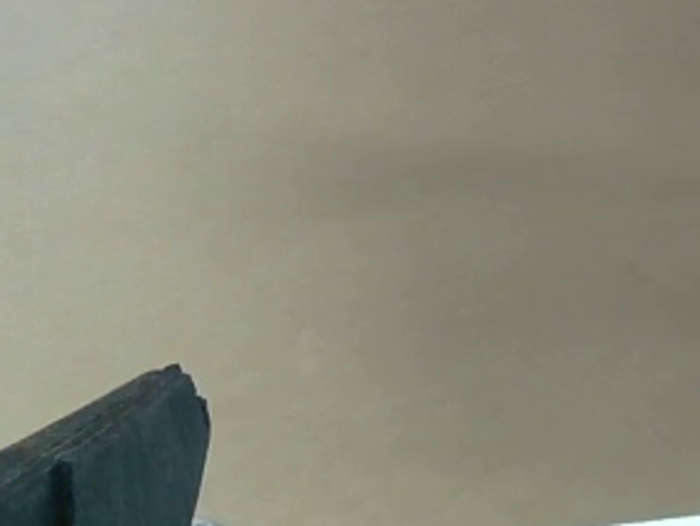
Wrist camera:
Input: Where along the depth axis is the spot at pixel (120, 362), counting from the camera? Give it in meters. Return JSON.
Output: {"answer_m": 0.24}
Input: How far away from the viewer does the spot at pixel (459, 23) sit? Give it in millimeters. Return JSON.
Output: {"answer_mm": 208}
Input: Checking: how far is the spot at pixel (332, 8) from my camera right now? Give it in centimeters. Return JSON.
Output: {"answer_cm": 21}
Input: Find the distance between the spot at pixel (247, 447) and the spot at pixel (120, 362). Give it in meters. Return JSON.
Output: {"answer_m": 0.04}
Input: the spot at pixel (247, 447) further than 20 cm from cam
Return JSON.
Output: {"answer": true}
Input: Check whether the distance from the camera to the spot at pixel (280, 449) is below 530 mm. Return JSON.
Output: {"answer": true}
